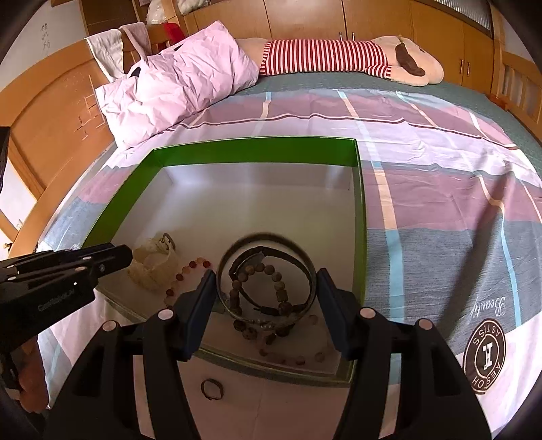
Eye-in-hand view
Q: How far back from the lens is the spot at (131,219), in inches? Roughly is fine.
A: 9 inches
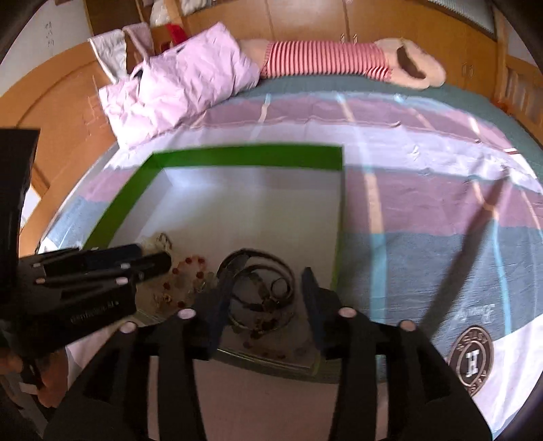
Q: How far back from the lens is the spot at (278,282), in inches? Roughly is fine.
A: 7 inches
